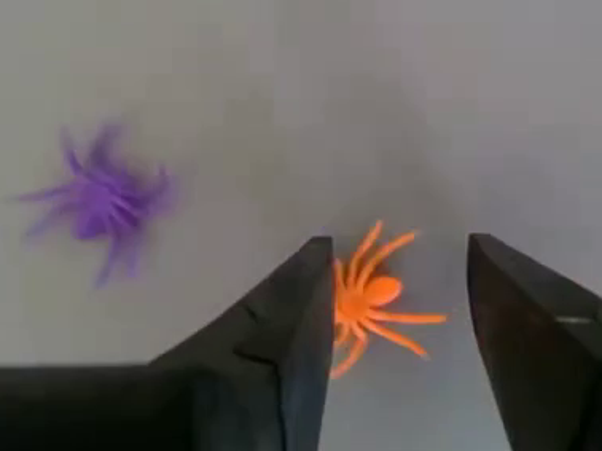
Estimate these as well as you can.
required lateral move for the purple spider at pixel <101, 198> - Left
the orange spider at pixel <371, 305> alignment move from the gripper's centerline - 0.01 m to the left and 0.01 m down
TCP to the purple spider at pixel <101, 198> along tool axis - 0.01 m
